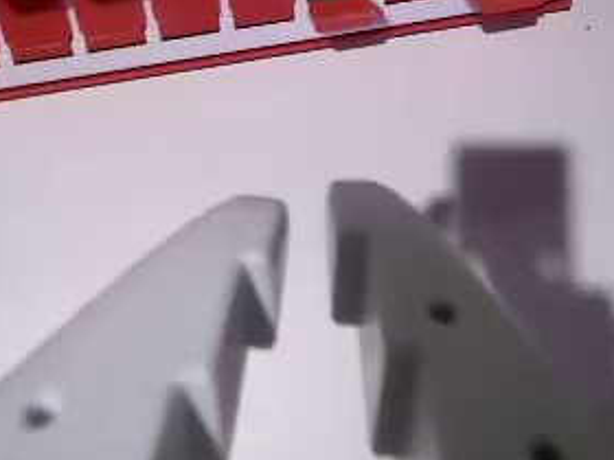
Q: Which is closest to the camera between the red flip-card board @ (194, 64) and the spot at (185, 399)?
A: the spot at (185, 399)
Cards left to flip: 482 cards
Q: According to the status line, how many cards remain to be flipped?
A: 482 cards
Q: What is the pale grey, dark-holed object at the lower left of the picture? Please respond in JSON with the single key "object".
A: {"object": "gripper finger"}
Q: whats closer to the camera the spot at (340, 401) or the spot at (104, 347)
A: the spot at (104, 347)
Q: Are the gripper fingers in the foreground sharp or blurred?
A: Blurred
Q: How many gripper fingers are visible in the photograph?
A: There are two gripper fingers visible.
